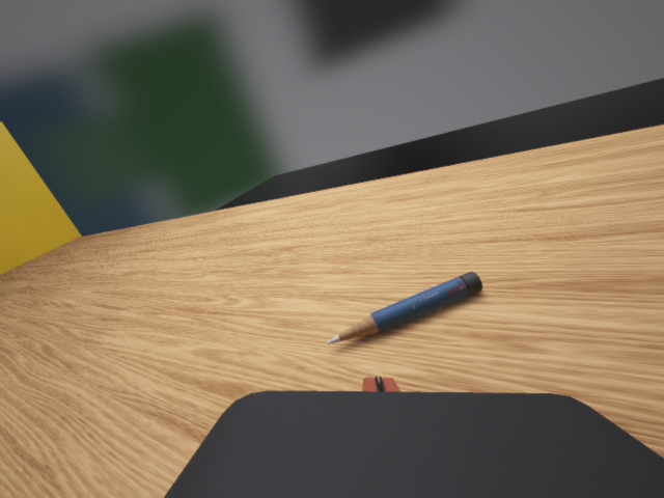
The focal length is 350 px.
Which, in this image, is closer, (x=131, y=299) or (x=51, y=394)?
(x=51, y=394)

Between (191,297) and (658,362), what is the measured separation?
335mm

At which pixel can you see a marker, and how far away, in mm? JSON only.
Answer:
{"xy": [414, 307], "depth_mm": 189}

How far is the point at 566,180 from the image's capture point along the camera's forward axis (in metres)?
0.283

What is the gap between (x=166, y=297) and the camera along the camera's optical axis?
1.200 ft

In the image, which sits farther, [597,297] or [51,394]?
[51,394]

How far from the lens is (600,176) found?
0.878ft

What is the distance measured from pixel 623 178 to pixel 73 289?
27.09 inches

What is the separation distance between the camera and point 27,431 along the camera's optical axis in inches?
9.11

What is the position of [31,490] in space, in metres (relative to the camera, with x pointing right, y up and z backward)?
(-0.156, -0.126, -0.181)

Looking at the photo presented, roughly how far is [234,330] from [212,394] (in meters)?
0.061

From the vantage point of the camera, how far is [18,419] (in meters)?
0.249

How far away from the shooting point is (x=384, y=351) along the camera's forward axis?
18.1 cm

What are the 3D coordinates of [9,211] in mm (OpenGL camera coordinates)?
(-979, 115, -1054)

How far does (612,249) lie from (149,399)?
283 millimetres

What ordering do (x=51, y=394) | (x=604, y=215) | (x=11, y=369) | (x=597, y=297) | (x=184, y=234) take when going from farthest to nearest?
(x=184, y=234), (x=11, y=369), (x=51, y=394), (x=604, y=215), (x=597, y=297)

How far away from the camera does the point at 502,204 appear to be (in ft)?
0.930

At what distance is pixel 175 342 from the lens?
0.269m
